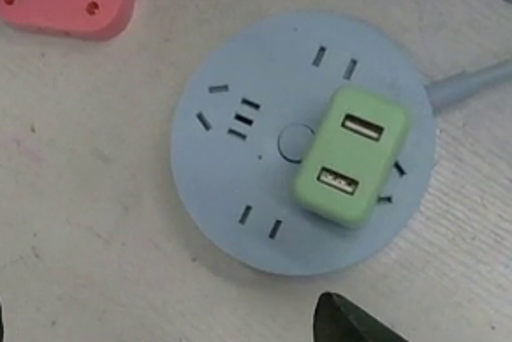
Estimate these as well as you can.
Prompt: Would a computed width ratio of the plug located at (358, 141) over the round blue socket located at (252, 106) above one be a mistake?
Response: yes

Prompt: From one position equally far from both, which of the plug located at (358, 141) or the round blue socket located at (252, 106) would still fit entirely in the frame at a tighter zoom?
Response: the plug

